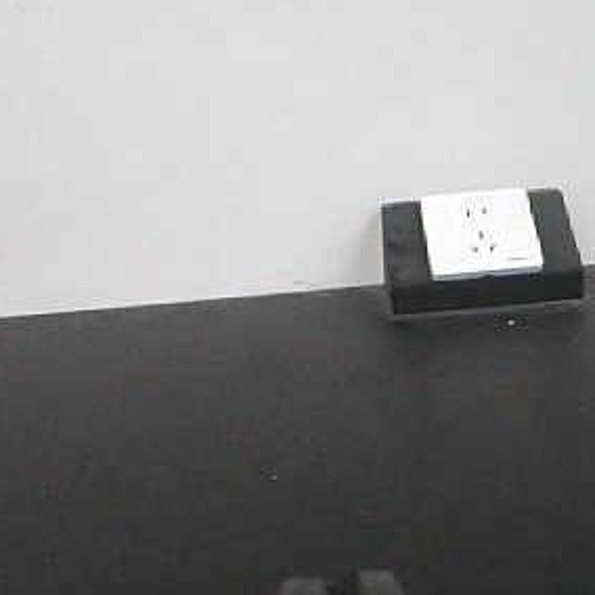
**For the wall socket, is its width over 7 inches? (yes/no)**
No.

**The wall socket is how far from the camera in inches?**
31.7 inches.

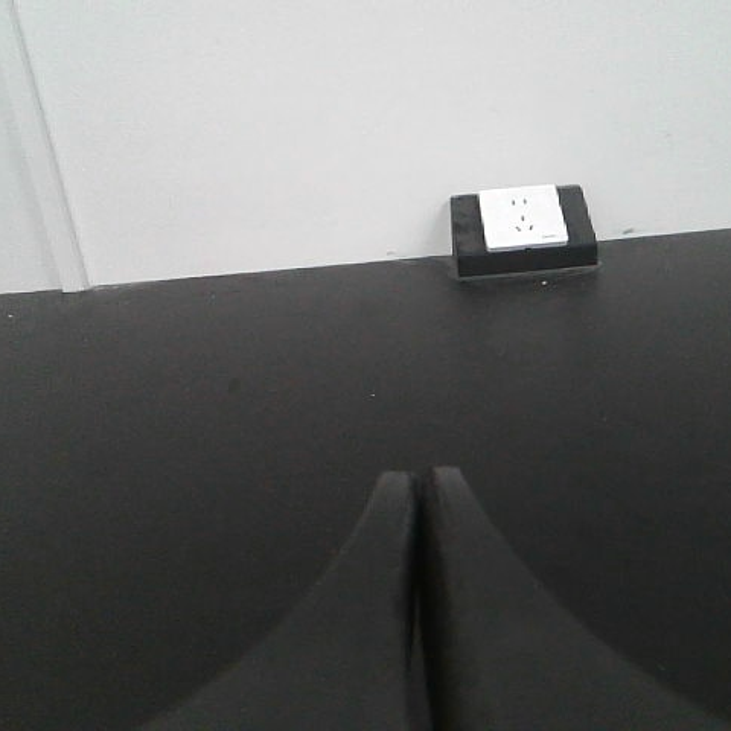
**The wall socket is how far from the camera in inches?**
31.6 inches.

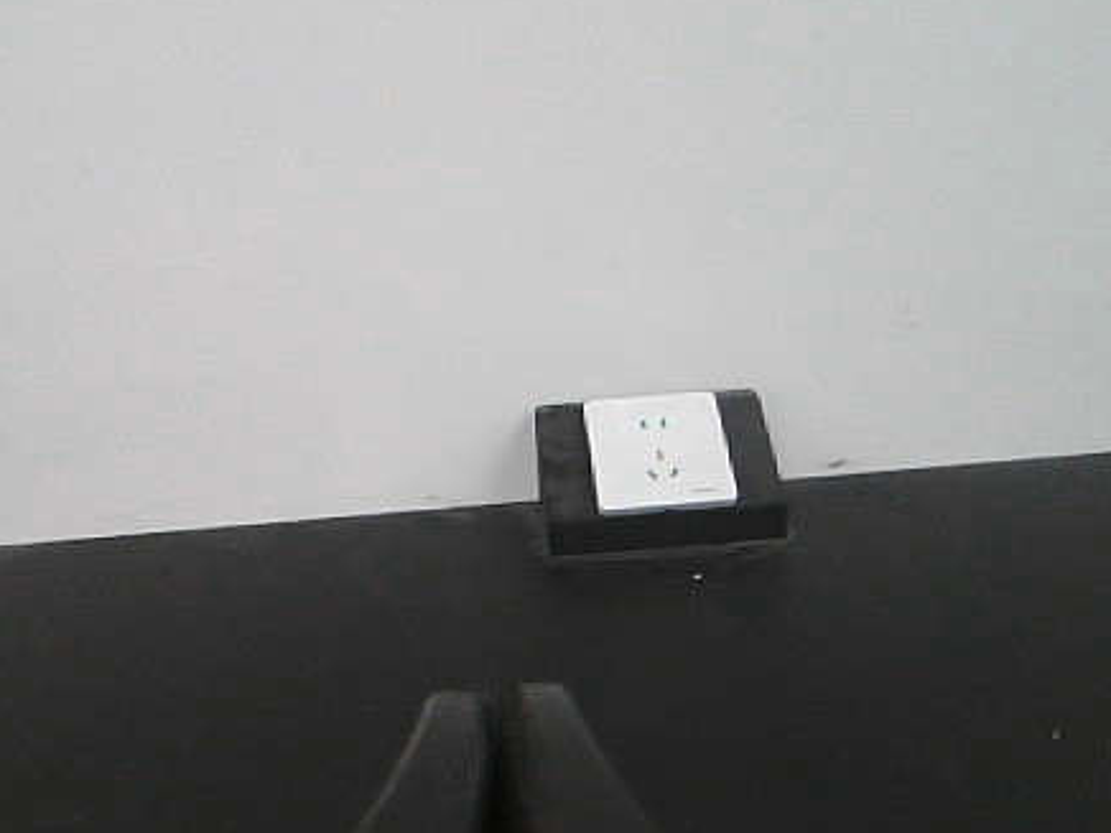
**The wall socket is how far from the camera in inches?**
30.6 inches.

